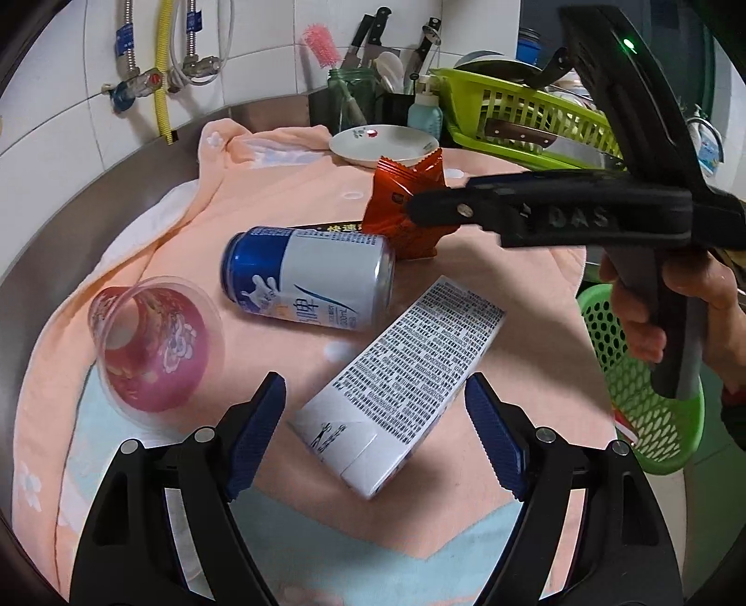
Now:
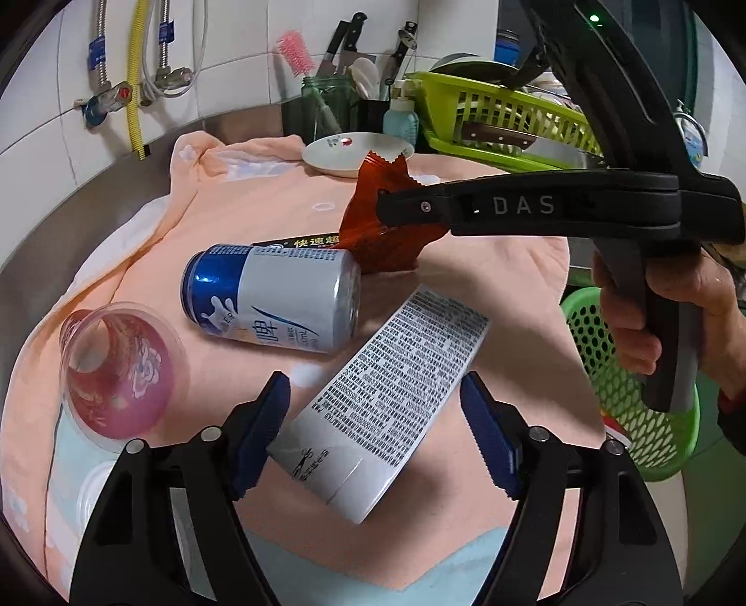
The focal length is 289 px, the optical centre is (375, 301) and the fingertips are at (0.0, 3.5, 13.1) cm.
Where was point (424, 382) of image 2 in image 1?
[439, 367]
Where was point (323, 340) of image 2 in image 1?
[362, 319]
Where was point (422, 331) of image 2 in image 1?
[440, 320]
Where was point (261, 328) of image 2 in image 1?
[302, 306]
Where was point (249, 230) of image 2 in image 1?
[279, 215]
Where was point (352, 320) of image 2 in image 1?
[388, 301]
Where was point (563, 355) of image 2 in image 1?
[578, 346]
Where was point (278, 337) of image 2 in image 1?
[317, 315]
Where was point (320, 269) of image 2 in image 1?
[361, 252]
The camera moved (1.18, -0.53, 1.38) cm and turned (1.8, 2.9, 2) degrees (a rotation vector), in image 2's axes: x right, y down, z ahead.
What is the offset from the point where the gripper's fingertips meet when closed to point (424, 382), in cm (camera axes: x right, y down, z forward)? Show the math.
Match in image 1: (439, 367)
Lens distortion: small
Without the rotation = (439, 367) rotated by (-1.8, -2.9, -2) degrees = (427, 374)
Disparity in y = 374 − 382 = -8 px, too small to triangulate
Estimated depth ≈ 12.1 cm
Right of the camera ≈ 2.2 cm
Down from the camera ≈ 3.6 cm
From the fingertips = (right, down, depth) − fingertips = (2.2, 3.6, 12.1) − (0.0, 3.5, 13.1) = (2.2, 0.1, -1.0) cm
Between the fingers? maybe
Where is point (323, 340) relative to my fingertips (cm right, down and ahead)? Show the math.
Match in image 1: (362, 319)
Lens distortion: small
Without the rotation = (362, 319) rotated by (-1.8, -2.9, -2) degrees = (348, 329)
Disparity in x = 348 − 323 = 25 px
Pixels from centre = 348 − 375 = -27 px
Depth = (focal length × move right − pixels from centre × move ahead) / disparity = (289 × 1.18 − (-27) × 1.38) / 25 = (341.02 − (-37.26)) / 25 = 378.28 / 25 = 15.1 cm
Right of the camera = (x − centre x) × depth / focal length = (323 − 375) × 15.1 / 289 = -2.7 cm
Down from the camera = (y − centre y) × depth / focal length = (340 − 301) × 15.1 / 289 = 2.0 cm
From the fingertips = (right, down, depth) − fingertips = (-2.7, 2.0, 15.1) − (0.0, 3.5, 13.1) = (-2.7, -1.5, 2.0) cm
Between the fingers? no
